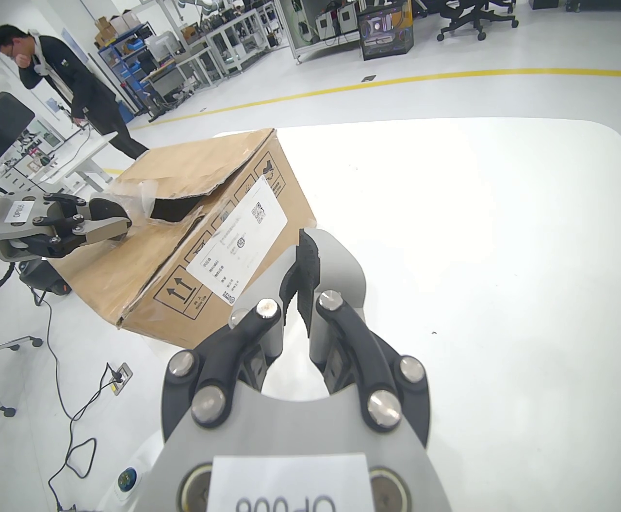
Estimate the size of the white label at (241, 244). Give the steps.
Physical size ≈ 12.4 cm
Edge pixels: (207, 287), (278, 201)
Size in pixels = sqrt((278 - 207)^2 + (287 - 201)^2) = 112 px
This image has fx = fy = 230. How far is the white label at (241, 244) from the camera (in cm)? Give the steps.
Depth = focal length * physical size / size in pixels = 230 * 12.4 / 112 = 25.5 cm
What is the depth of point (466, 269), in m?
0.252
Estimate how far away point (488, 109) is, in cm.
129.8
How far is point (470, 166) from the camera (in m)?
0.332
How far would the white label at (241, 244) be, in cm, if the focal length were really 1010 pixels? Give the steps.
Depth = focal length * physical size / size in pixels = 1010 * 12.4 / 112 = 111.8 cm
